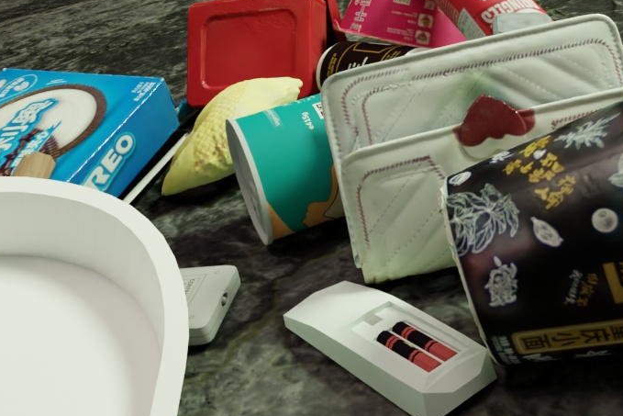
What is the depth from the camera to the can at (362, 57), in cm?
84.7
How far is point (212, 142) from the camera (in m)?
0.758
